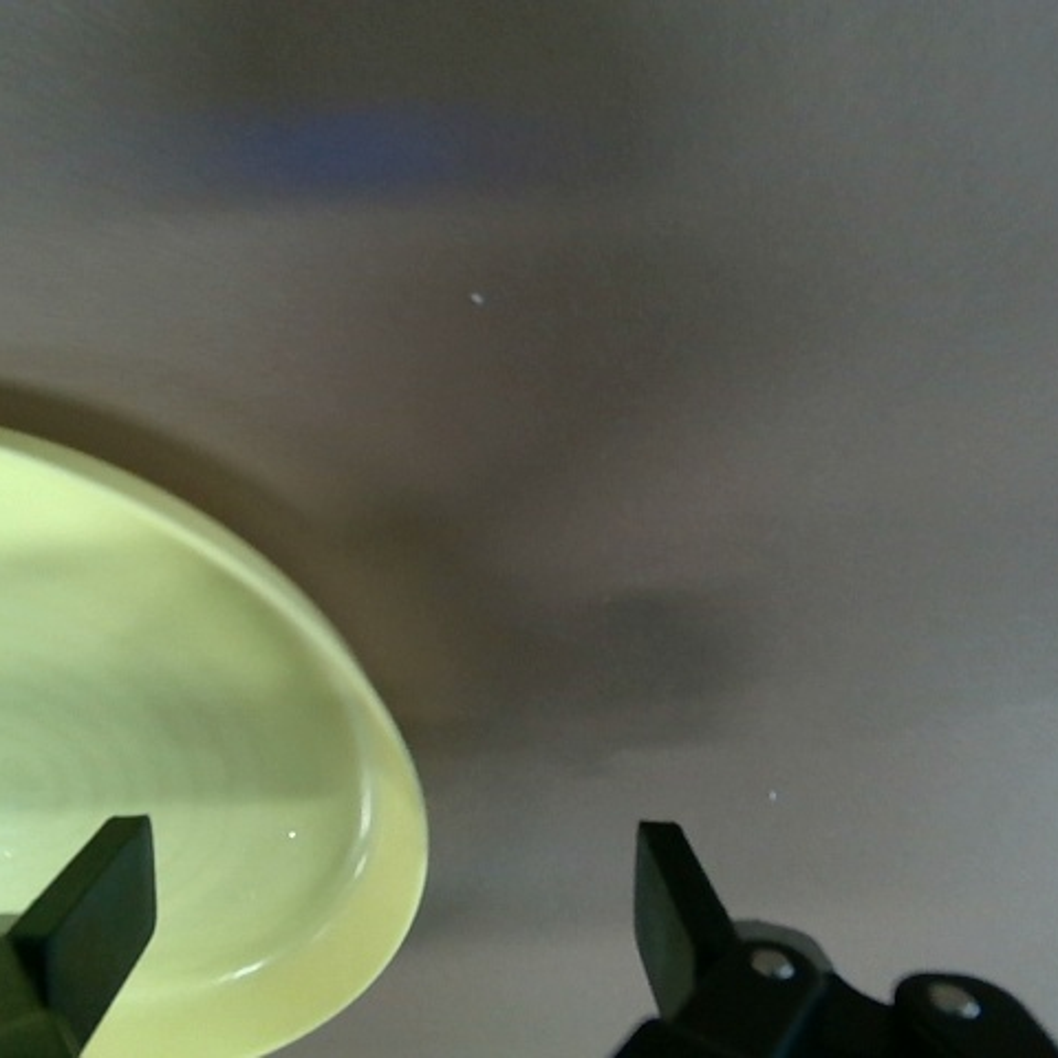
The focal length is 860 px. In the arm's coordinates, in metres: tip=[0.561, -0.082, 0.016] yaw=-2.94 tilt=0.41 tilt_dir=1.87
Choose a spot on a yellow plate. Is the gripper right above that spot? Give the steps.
Yellow plate: pixel (16, 649)
Going straight down, the gripper lands at: (403, 803)
Offset right in the picture ≈ -0.070 m
Offset up in the picture ≈ 0.037 m
Picture right, in the arm's axes = (cos(yaw), sin(yaw)) = (cos(-2.94), sin(-2.94)) = (-0.980, -0.200)
Picture up, in the arm's axes = (-sin(yaw), cos(yaw)) = (0.200, -0.980)
Move = offset right * picture right + offset up * picture up = -0.070 * (-0.980, -0.200) + 0.037 * (0.200, -0.980) = (0.076, -0.022) m
Goal = tip + move = (0.561, -0.082) + (0.076, -0.022) = (0.637, -0.104) m
Length of the move = sqrt(0.076^2 + (-0.022)^2) = 0.079 m
Lined up (within 0.02 m)? 0.079 >= 0.02, so no
